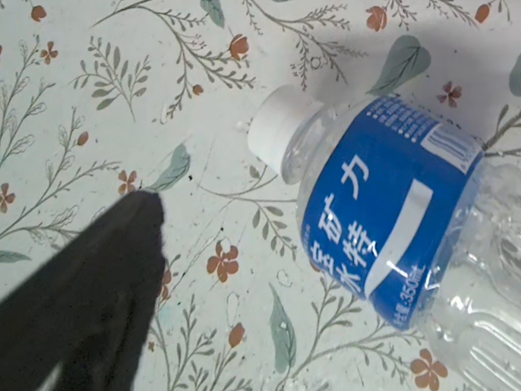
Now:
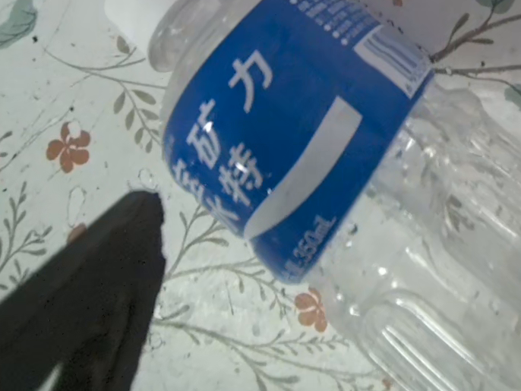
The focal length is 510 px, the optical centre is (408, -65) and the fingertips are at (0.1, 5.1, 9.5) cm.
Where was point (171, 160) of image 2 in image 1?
[308, 244]
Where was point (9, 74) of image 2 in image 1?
[174, 208]
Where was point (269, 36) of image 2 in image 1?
[361, 144]
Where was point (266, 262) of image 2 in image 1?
[381, 312]
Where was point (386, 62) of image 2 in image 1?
[444, 150]
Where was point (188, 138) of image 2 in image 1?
[319, 224]
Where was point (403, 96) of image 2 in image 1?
[459, 173]
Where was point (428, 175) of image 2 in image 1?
[497, 240]
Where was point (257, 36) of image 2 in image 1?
[354, 145]
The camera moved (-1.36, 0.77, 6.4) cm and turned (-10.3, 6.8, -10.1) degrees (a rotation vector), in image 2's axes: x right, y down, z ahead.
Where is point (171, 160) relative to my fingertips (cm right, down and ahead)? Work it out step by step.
Match in image 1: (308, 244)
Lens distortion: small, but non-square pixels can throw off triangulation
Depth by eye ≈ 12.5 cm
Right of the camera ≈ -5.8 cm
Down from the camera ≈ 5.2 cm
Offset = (right, down, depth) - fingertips = (-5.8, 5.2, 12.5) - (0.1, 5.1, 9.5) = (-5.9, 0.1, 3.0) cm
Between the fingers? no
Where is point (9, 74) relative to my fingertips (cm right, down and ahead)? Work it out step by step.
Match in image 1: (174, 208)
Lens distortion: small
Without the rotation = (174, 208) rotated by (10.3, -6.8, 10.1) degrees = (79, 65)
Disparity in x = 79 - 9 = 70 px
Pixels from centre = 79 - 408 = -329 px
Depth = (focal length · move right - pixels from centre · move ahead) / disparity = (510 · (-1.36) - (-329) · 6.4) / 70 = (-693.6 - (-2105.6)) / 70 = 1412 / 70 = 20.2 cm
Right of the camera ≈ -15.8 cm
Down from the camera ≈ 5.2 cm
Offset = (right, down, depth) - fingertips = (-15.8, 5.2, 20.2) - (0.1, 5.1, 9.5) = (-15.9, 0.1, 10.7) cm
Between the fingers? no
